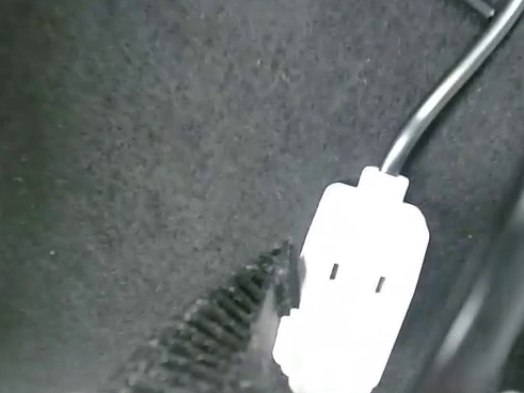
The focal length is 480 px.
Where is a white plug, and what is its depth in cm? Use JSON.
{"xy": [365, 242], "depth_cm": 12.0}
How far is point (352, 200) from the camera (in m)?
0.122
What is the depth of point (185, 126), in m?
0.130
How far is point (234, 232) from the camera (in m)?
0.139
